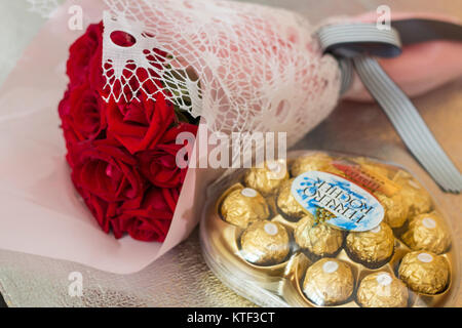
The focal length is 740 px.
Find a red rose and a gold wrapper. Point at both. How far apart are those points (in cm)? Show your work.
Red rose: at (106, 170), depth ~ 47.0 cm
Gold wrapper: at (424, 272), depth ~ 45.0 cm
Difference in the image plane ~ 20.7 cm
Depth difference = 47.0 - 45.0 = 2.0 cm
Distance = sqrt(difference in the image plane**2 + depth difference**2) = sqrt(20.7**2 + 2.0**2) = 20.8 cm
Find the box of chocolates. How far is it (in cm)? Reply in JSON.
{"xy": [330, 235], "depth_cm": 46.2}
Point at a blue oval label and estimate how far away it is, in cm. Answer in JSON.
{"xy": [337, 201], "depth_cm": 47.6}
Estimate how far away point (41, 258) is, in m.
0.492
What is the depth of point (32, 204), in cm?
49.2
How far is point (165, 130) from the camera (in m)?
0.450
